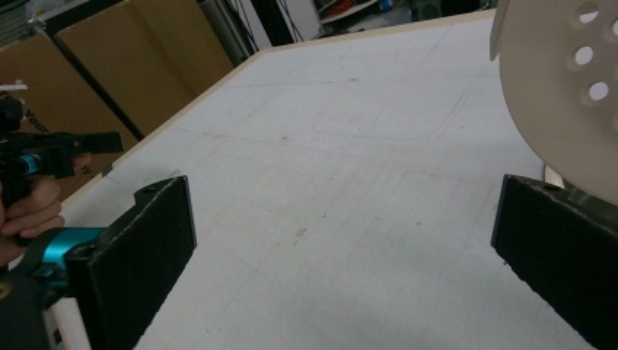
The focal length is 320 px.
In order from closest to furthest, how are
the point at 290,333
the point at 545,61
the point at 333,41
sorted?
1. the point at 545,61
2. the point at 290,333
3. the point at 333,41

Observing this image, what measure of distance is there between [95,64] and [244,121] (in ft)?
5.529

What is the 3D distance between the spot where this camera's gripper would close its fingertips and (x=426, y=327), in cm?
9.2

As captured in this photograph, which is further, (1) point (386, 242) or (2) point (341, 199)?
(2) point (341, 199)

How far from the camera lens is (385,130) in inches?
11.22

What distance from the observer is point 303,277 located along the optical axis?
0.668ft

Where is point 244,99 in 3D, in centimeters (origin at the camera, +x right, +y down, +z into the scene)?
(-10.2, -11.8, 50.0)

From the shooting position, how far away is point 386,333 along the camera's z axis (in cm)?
15.9

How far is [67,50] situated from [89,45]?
0.327ft

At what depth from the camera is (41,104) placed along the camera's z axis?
1557 mm

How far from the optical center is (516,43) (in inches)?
5.69

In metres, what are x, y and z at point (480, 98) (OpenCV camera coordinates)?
(0.144, -0.064, 0.265)

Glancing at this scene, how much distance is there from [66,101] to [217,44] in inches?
36.29

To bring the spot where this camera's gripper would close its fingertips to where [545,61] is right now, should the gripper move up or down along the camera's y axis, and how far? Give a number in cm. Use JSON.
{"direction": "up", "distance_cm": 5.8}

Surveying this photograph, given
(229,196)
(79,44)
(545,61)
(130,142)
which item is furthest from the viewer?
(130,142)

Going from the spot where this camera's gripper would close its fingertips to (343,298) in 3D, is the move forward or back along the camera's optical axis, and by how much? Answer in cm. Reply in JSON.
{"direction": "forward", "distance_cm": 7.0}

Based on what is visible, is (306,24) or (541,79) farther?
(306,24)

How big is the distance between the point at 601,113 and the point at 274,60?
0.529 metres

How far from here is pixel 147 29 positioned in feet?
5.785

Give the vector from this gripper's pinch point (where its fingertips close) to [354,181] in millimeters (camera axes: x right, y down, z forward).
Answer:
(27, -3, 140)

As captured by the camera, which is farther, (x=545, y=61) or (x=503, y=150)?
(x=503, y=150)

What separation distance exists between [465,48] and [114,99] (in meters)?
1.896

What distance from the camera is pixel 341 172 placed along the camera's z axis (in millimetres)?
266

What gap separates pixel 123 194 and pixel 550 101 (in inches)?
17.87

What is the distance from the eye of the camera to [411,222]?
202 millimetres

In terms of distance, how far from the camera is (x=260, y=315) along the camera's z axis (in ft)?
0.642

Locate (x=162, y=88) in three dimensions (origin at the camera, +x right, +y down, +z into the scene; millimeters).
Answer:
(-866, -513, 1864)
